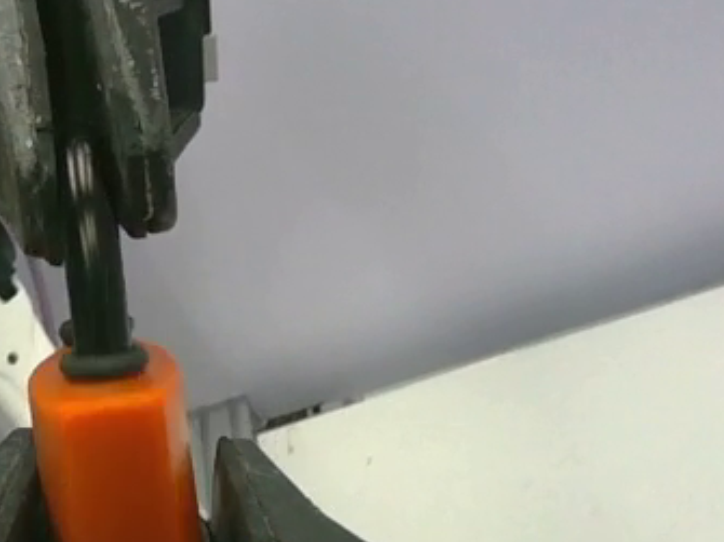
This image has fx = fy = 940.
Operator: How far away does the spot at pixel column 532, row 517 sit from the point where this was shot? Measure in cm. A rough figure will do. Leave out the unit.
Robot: 71
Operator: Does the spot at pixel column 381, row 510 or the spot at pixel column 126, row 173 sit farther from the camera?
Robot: spot at pixel column 381, row 510
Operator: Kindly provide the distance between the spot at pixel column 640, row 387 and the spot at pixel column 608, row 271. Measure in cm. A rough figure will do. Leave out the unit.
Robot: 13
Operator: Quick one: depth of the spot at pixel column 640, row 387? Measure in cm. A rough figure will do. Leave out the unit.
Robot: 79
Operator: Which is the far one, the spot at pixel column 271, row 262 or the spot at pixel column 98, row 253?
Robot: spot at pixel column 271, row 262
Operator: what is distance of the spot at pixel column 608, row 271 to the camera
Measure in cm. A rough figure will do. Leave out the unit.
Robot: 89
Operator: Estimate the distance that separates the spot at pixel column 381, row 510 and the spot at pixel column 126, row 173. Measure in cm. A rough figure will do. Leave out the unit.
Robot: 67
